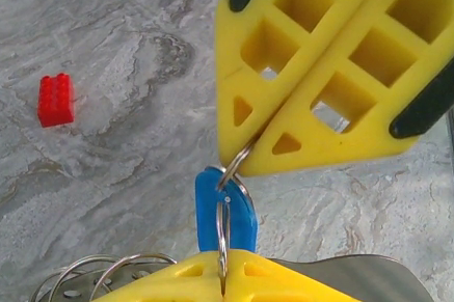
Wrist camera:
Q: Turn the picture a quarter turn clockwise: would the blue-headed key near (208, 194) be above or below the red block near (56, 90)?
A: below
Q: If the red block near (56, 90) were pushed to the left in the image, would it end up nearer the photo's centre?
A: no
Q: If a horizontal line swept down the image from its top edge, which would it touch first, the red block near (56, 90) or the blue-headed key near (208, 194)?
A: the red block
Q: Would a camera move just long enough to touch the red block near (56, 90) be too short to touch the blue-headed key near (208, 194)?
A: no
